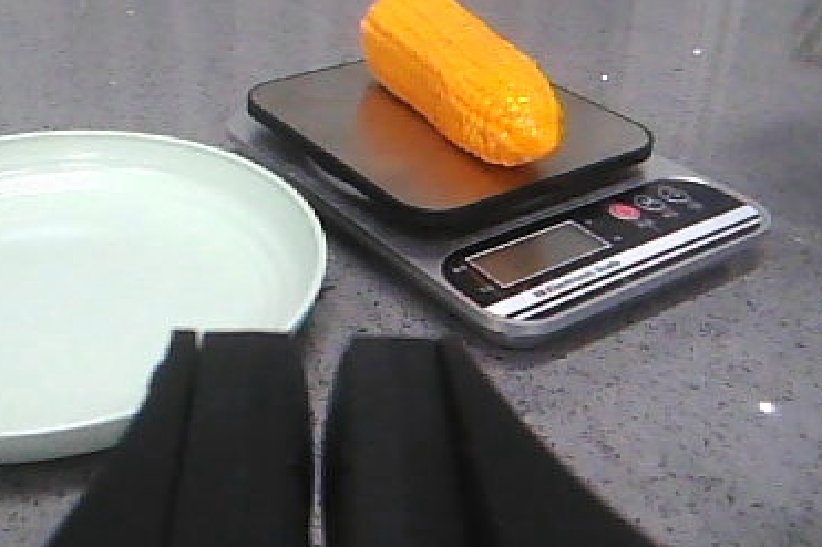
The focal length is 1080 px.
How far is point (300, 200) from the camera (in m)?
0.408
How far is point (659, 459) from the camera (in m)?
0.327
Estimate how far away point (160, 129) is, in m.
0.544
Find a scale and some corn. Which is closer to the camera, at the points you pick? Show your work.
Scale: at (535, 249), depth ≈ 39.9 cm
Corn: at (433, 49), depth ≈ 44.7 cm
Comparison: 39.9 < 44.7
Closer to the camera: scale
